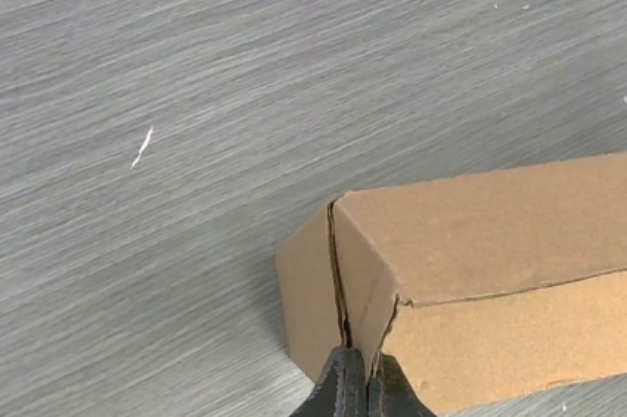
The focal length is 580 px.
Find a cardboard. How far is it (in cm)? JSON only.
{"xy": [511, 283], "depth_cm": 12.4}
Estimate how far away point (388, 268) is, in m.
0.126
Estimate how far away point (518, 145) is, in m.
0.367
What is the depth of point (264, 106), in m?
0.329
